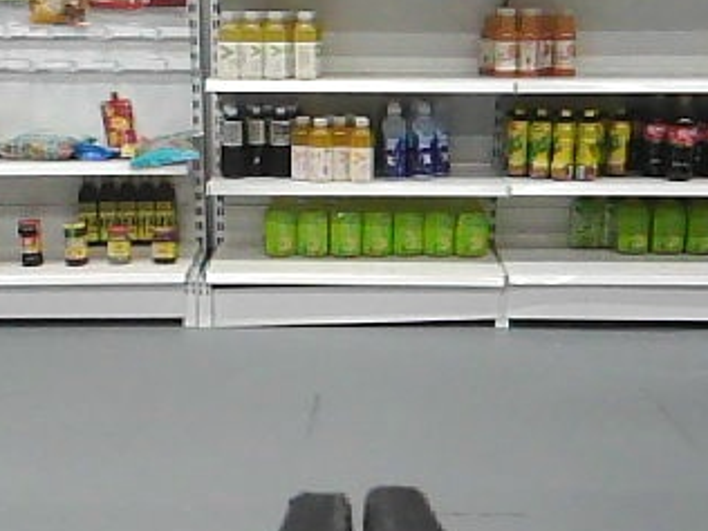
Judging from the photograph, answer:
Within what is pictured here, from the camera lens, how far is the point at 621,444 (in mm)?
2495

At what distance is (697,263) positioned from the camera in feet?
10.98

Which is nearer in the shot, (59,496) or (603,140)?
(59,496)

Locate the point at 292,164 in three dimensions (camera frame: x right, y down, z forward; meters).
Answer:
(-0.183, -0.295, 3.263)

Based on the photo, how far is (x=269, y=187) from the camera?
3213 millimetres

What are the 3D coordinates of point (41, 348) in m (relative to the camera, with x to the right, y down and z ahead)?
(-0.869, 0.231, 3.083)

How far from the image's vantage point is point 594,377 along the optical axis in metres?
2.89

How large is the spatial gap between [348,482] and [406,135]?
4.224 ft

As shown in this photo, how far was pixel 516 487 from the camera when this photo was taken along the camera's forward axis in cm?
228.4

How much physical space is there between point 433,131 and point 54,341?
1.24m

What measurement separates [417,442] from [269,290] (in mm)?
899

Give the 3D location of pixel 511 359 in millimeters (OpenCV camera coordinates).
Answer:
(427, 257, 3013)

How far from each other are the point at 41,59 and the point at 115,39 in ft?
0.77

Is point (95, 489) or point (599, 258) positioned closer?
point (95, 489)

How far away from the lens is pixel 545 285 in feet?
10.56

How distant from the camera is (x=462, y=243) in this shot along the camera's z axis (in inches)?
133.37

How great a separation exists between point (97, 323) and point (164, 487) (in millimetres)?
1128

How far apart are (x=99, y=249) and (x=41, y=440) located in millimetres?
988

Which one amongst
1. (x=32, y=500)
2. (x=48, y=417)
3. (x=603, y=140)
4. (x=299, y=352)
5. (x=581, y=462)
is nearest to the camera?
(x=32, y=500)

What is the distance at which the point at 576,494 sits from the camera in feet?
7.43

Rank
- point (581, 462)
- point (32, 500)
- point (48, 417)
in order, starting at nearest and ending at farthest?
point (32, 500)
point (581, 462)
point (48, 417)

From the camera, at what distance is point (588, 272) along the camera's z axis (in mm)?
3284

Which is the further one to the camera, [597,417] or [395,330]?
[395,330]
